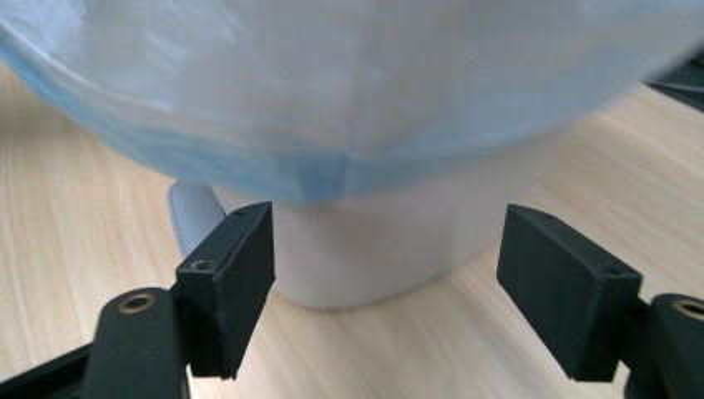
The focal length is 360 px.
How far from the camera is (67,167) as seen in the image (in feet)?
0.87

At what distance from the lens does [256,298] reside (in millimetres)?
85

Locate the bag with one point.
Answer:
(332, 92)

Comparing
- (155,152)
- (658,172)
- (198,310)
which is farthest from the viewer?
(658,172)

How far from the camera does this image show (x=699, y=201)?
0.26 metres

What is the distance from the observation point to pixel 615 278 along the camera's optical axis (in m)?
0.07

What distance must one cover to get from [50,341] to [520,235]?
0.23 meters

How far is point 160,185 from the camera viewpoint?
0.26m

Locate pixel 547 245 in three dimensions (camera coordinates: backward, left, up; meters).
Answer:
(-0.083, -0.045, -0.011)

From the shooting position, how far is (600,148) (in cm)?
29.3

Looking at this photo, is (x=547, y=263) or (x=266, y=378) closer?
(x=547, y=263)

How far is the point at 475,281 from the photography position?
21.3cm

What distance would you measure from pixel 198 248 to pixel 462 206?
0.404ft

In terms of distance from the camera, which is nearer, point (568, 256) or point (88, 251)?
point (568, 256)

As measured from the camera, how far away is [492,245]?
0.754ft

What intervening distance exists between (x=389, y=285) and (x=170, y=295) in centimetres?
13.8

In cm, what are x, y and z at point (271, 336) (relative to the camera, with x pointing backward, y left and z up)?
(-19.0, 4.2, -7.3)

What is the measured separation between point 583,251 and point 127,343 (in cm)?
8.6
